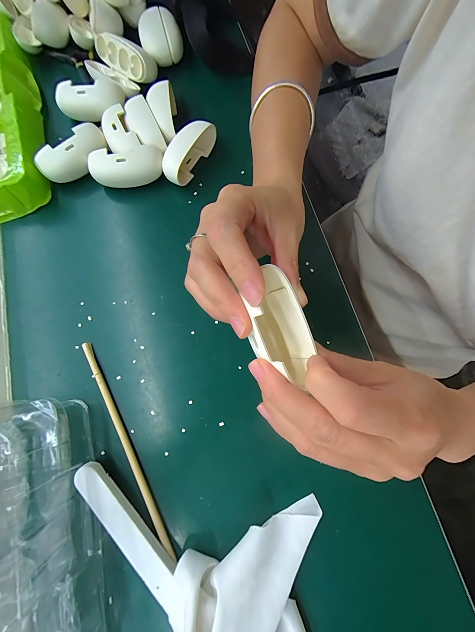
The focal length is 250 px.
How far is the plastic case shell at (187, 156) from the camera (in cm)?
24.5
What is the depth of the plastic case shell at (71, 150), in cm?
24.6
